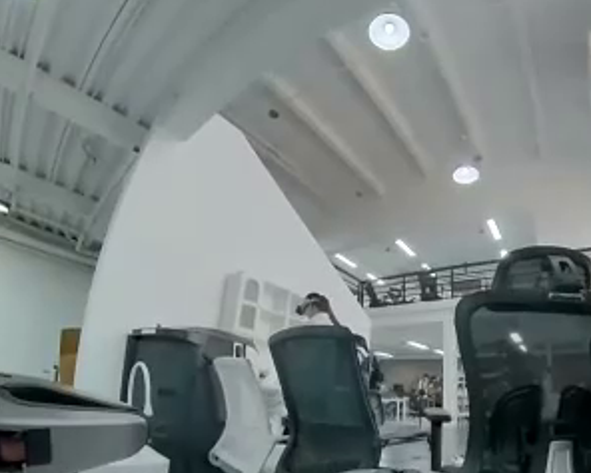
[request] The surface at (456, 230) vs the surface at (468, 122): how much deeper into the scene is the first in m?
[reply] roughly 0.86m
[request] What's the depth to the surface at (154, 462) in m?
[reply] roughly 0.87m
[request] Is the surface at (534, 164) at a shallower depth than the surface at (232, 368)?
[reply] no
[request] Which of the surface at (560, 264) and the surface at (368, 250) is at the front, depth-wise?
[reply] the surface at (560, 264)
